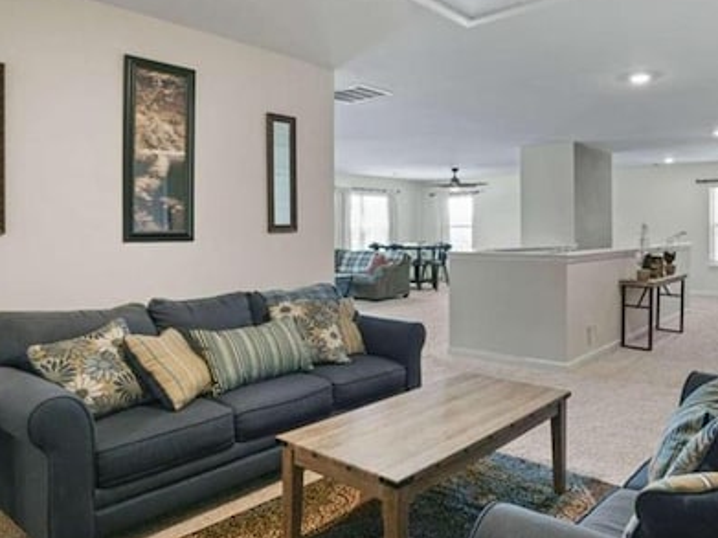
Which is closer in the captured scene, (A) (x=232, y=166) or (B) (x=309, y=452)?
(B) (x=309, y=452)

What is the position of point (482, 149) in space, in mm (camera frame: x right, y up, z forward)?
(1677, 1619, 7752)

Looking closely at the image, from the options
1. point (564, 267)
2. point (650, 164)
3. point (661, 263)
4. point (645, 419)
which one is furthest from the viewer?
point (650, 164)

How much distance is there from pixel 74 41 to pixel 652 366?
4.68m

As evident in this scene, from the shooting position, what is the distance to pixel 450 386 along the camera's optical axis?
2.75 metres

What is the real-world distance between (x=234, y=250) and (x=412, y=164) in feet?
20.7

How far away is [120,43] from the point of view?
3186 millimetres

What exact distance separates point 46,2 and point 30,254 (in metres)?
1.19

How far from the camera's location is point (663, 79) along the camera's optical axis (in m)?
4.02

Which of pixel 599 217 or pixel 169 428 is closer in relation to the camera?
pixel 169 428

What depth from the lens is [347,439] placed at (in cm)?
216

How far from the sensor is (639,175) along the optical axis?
10.2 metres

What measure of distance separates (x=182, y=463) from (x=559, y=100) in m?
3.94

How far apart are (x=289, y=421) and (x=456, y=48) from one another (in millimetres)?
2357

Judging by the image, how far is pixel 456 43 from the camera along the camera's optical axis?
343 cm

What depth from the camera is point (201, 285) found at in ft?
11.9

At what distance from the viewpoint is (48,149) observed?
299cm

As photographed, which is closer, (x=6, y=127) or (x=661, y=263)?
(x=6, y=127)

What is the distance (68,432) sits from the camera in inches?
86.8

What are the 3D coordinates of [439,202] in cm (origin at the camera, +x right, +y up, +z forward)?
(184, 149, 1301)

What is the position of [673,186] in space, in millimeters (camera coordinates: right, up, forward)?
(5583, 1463, 9786)

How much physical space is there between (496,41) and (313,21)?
1.08 m

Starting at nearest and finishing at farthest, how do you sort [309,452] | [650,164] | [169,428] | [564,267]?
[309,452] < [169,428] < [564,267] < [650,164]
